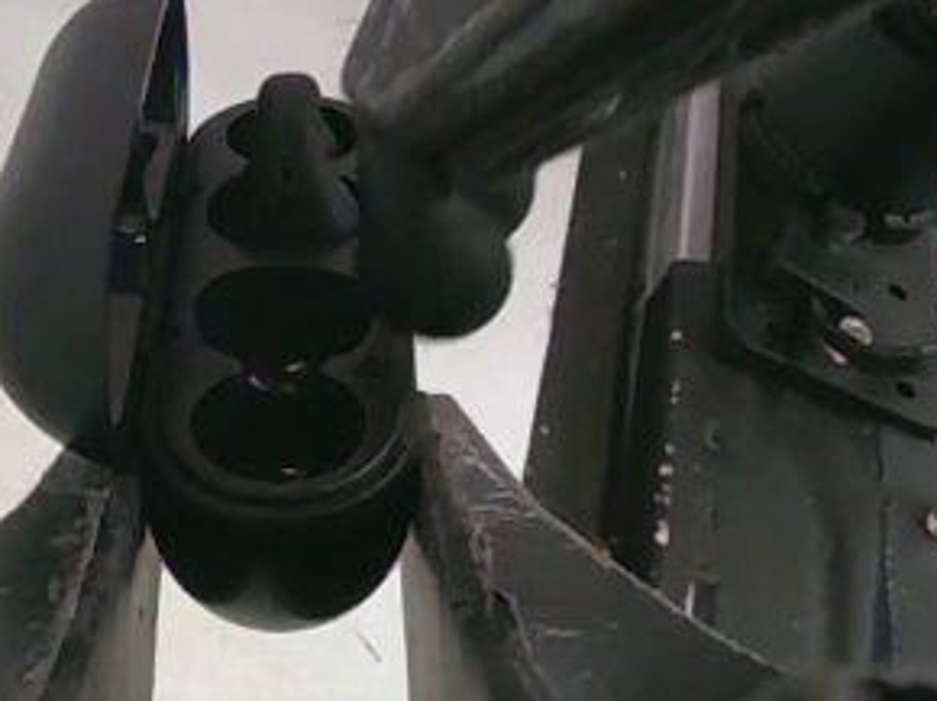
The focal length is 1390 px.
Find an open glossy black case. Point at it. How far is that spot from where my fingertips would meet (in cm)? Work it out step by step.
Where the fingertips would meet: at (294, 417), depth: about 14.9 cm
Open glossy black case: at (263, 411), depth: about 12.1 cm
Ahead = object depth - fingertip depth = 12.1 - 14.9 = -2.8 cm
Right of the fingertips: about -0.2 cm
Down from the fingertips: about -0.4 cm
Total distance = sqrt(ahead^2 + right^2 + down^2) = sqrt((-2.8)^2 + (-0.2)^2 + (-0.4)^2) = 2.8 cm
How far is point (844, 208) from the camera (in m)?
0.413
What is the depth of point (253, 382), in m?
0.121
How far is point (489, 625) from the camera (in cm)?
8.6
